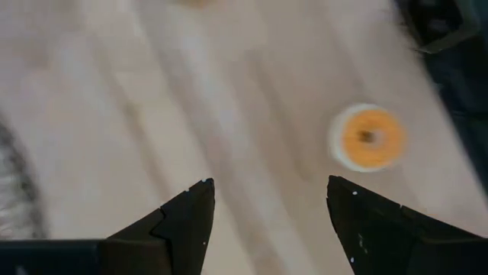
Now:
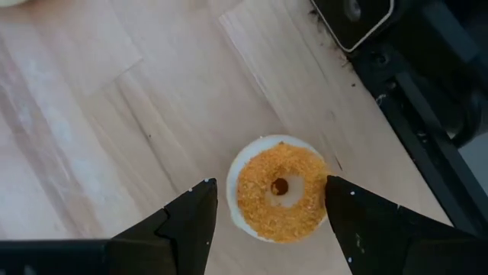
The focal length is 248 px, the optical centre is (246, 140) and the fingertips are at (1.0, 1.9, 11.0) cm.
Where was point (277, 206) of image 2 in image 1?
[366, 148]
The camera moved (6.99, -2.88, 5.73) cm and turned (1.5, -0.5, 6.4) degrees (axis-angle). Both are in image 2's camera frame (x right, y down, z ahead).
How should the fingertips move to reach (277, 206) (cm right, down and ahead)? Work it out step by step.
Match in image 1: (366, 148)
Lens distortion: small
Without the rotation = (366, 148) rotated by (-1.5, 0.5, -6.4) degrees = (369, 141)
Parallax in x = 369 - 277 = 92 px
Pixels from centre = 369 - 246 = 123 px
Depth = (focal length * move right - pixels from centre * move ahead) / parallax = (248 * 6.99 - 123 * 5.73) / 92 = (1733.52 - 704.79) / 92 = 1028.73 / 92 = 11.2 cm
Right of the camera = (x - centre x) * depth / focal length = (277 - 246) * 11.2 / 248 = 1.4 cm
Down from the camera = (y - centre y) * depth / focal length = (206 - 140) * 11.2 / 248 = 3.0 cm
Offset = (right, down, depth) - fingertips = (1.4, 3.0, 11.2) - (1.0, 1.9, 11.0) = (0.4, 1.1, 0.2) cm
Would closing now pinch that exact spot? maybe
